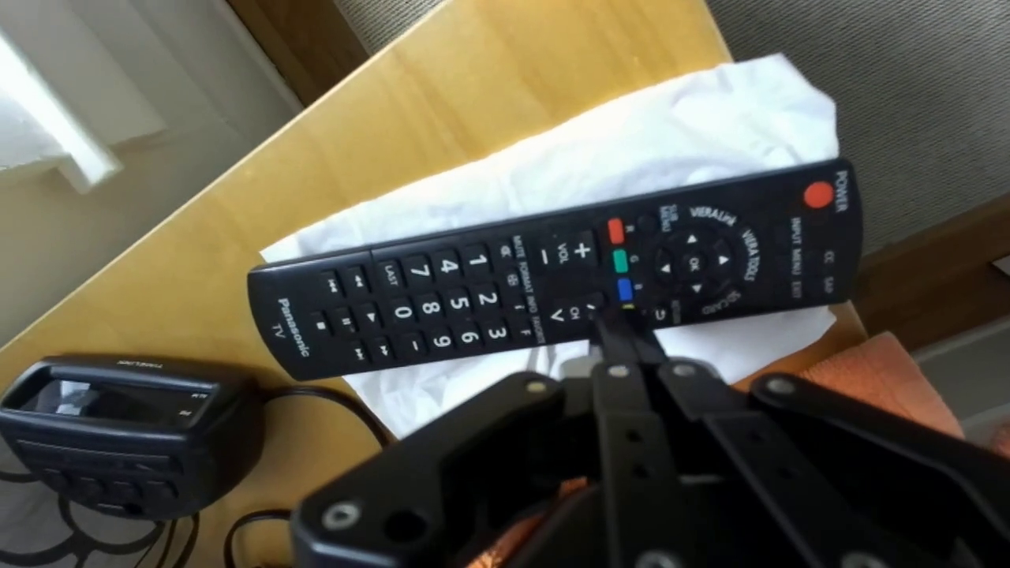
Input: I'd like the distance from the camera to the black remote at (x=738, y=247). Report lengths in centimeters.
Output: Approx. 18.6 cm.
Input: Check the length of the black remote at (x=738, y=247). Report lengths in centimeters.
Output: Approx. 21.3 cm.
